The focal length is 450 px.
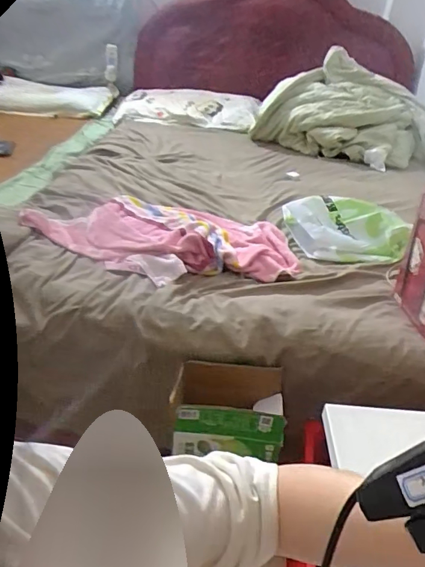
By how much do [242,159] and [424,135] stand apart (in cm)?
76.6

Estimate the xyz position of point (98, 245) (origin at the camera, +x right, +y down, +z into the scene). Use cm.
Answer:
(-27.3, -9.0, 107.4)

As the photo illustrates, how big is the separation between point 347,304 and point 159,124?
1.412 meters

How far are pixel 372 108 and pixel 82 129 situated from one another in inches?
50.47

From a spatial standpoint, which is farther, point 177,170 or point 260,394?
point 177,170

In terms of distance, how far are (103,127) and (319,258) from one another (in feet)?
4.575

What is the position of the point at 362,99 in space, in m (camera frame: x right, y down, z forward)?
(0.604, -0.739, 1.805)

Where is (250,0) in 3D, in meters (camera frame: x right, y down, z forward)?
(0.184, -1.363, 2.166)

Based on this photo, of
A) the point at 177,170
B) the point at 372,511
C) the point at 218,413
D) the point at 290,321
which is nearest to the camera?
the point at 372,511

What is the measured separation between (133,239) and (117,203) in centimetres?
18.5

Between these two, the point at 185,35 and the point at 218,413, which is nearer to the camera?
the point at 218,413

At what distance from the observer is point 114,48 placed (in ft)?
7.713

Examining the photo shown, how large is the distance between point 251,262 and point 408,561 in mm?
801

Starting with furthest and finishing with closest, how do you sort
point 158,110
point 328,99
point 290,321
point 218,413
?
1. point 158,110
2. point 328,99
3. point 290,321
4. point 218,413

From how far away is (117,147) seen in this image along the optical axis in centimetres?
178.4

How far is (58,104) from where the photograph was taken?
2.188 m

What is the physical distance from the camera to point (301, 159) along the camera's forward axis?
1.795 m

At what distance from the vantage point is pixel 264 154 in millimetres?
1857

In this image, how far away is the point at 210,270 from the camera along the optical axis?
3.370ft

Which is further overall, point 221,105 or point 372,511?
point 221,105

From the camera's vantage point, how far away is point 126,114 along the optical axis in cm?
220.3

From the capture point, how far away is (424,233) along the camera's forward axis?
0.883 meters

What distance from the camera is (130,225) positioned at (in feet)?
3.552
